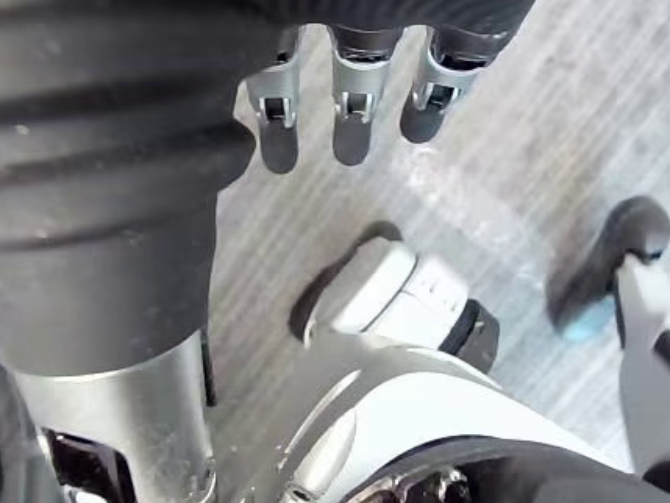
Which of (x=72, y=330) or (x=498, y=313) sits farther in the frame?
(x=498, y=313)

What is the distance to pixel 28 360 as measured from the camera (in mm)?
62

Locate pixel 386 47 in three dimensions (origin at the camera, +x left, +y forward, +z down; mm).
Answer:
(-14, 130, -55)

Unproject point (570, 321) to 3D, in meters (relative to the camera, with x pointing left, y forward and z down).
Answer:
(-0.291, 0.605, 0.086)

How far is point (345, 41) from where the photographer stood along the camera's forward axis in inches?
5.06

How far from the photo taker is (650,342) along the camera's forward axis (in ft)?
1.50

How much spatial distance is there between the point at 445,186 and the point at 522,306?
0.18 metres

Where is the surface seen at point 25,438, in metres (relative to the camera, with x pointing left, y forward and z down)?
(0.410, 0.594, 0.247)

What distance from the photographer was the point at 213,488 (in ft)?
0.47

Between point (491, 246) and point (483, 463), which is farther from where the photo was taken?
point (491, 246)

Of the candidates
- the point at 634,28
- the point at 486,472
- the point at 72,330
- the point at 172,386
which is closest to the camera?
the point at 72,330

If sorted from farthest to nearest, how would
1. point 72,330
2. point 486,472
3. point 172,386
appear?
point 486,472
point 172,386
point 72,330

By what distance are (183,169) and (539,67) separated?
1.965 feet

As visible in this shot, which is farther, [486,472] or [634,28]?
[634,28]

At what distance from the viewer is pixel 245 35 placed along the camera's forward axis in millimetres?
49

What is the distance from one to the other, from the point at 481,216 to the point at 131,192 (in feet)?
1.88

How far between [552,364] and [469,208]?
0.23 metres

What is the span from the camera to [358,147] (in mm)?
183

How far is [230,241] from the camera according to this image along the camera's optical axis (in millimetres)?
579

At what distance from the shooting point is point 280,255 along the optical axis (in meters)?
0.58

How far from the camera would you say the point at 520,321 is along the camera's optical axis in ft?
1.98

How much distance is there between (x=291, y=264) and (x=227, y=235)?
3.43 inches

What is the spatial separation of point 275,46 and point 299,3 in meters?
0.01
